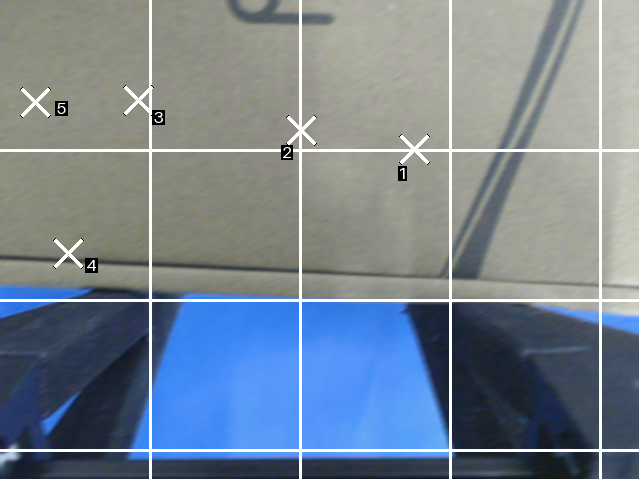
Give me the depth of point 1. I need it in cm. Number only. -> 12.7
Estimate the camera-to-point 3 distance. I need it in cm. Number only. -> 12.5
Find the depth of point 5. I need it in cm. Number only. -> 12.5
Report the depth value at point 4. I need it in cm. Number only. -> 13.0
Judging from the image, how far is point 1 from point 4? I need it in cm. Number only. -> 7.3
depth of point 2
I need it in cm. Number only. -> 12.6
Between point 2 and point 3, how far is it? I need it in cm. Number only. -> 3.3
